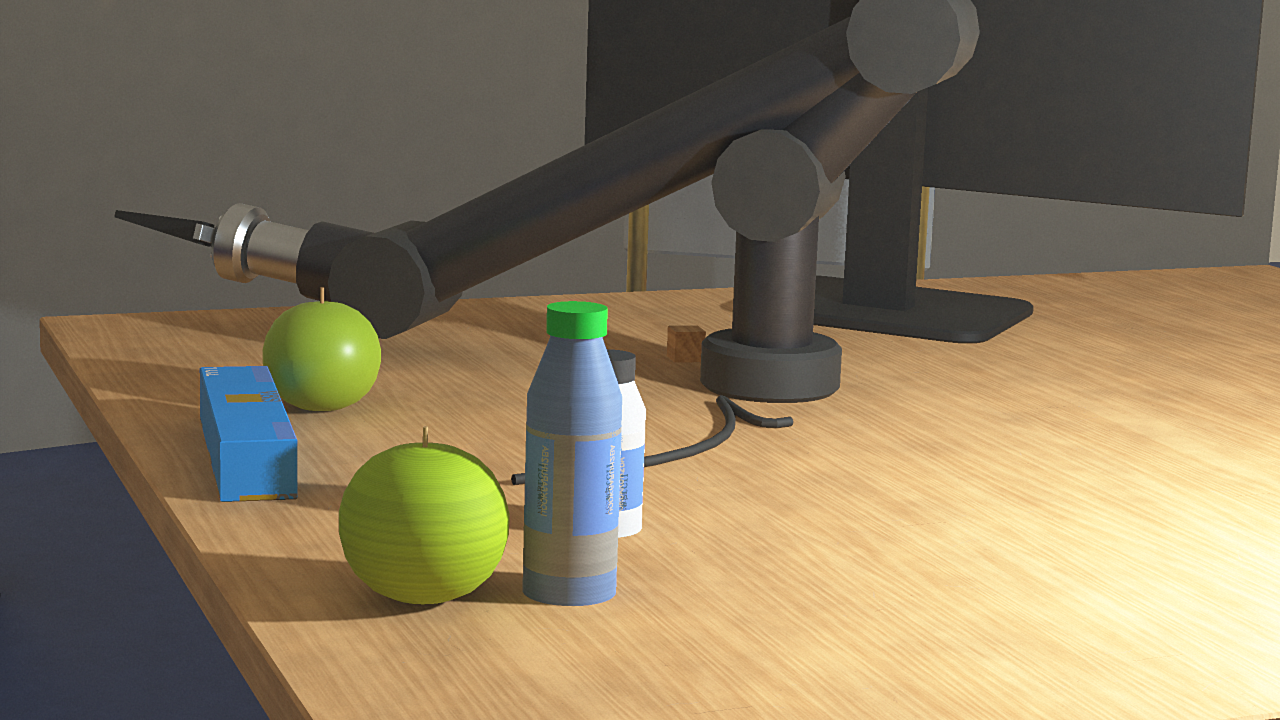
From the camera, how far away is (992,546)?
4.011 ft

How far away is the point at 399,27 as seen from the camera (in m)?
4.71

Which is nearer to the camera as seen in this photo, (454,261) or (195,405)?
(195,405)

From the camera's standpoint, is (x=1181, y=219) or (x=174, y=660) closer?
(x=174, y=660)

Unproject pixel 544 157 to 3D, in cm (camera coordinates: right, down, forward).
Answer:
(-21.5, -45.6, 497.9)

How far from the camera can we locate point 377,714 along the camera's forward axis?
952mm

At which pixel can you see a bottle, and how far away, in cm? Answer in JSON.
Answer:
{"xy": [572, 463], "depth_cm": 108.4}

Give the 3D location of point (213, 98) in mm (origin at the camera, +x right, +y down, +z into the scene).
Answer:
(-868, -532, 4499)

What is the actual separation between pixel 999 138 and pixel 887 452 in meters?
0.47

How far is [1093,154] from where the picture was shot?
1.76m

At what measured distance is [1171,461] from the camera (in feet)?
4.65

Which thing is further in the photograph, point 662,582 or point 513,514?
point 513,514

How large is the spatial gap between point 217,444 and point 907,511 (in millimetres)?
400

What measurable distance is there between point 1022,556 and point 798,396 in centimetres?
35.2

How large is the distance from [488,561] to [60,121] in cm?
346.4

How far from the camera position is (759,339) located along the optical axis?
1546mm

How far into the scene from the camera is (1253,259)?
6.43 m

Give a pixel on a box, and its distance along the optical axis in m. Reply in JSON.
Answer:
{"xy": [248, 434], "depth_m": 1.264}

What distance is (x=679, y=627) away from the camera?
1.07 metres
